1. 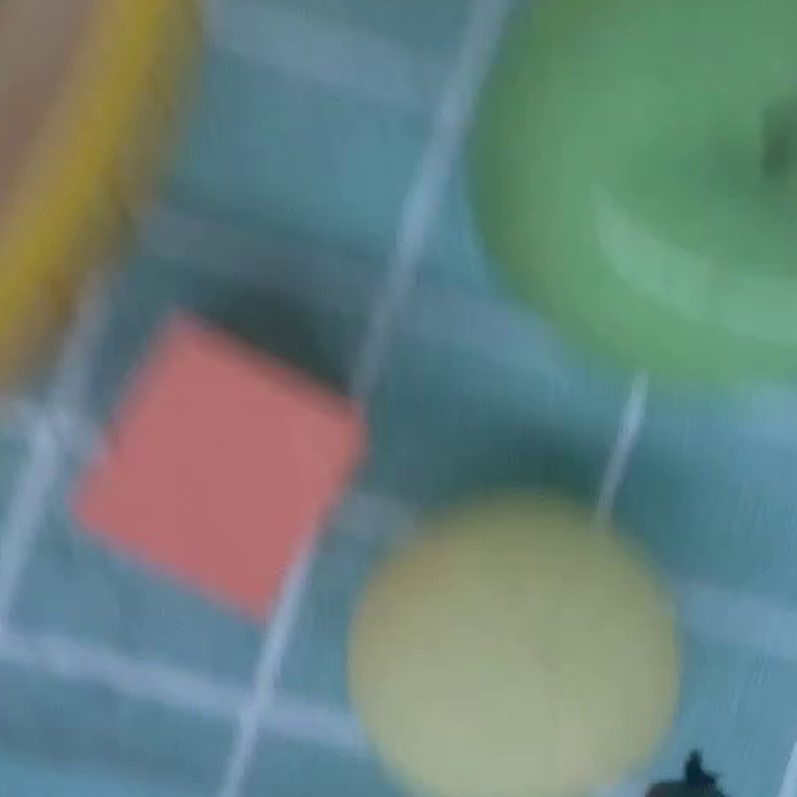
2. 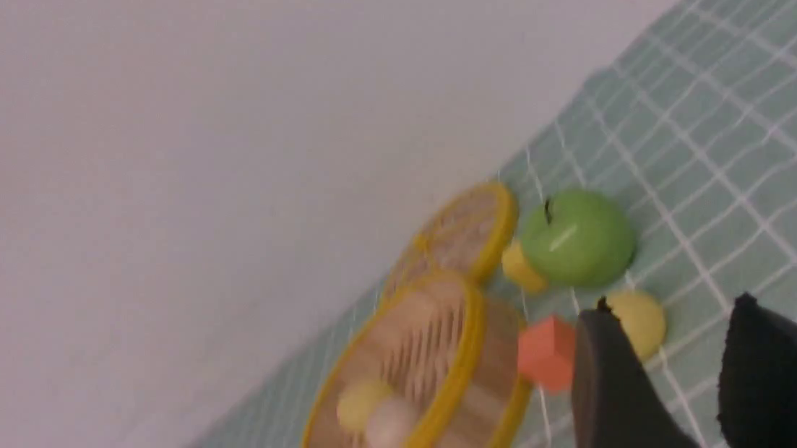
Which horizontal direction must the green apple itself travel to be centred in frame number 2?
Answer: Left.
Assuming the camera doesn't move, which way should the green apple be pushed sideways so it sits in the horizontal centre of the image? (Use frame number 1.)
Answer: Left.
